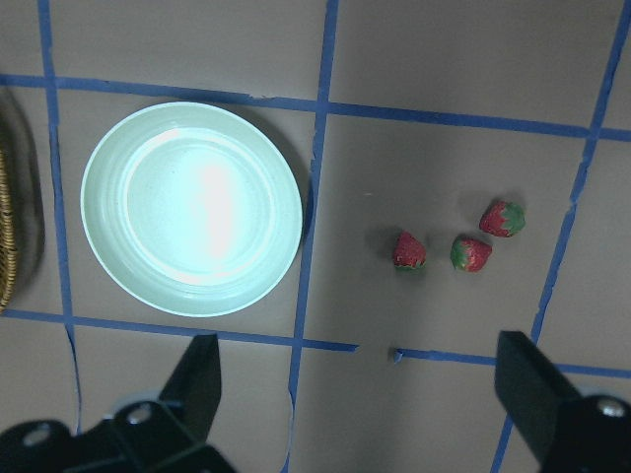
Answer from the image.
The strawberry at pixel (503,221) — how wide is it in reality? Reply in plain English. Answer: Around 3.5cm, I'd say.
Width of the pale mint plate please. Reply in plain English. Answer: Roughly 19.5cm.
